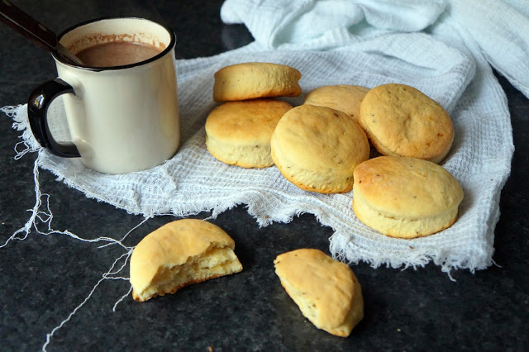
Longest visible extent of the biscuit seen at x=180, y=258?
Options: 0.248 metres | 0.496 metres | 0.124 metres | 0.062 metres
0.062 metres
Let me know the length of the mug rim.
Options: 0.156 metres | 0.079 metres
0.079 metres
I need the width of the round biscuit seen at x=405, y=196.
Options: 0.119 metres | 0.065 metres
0.065 metres
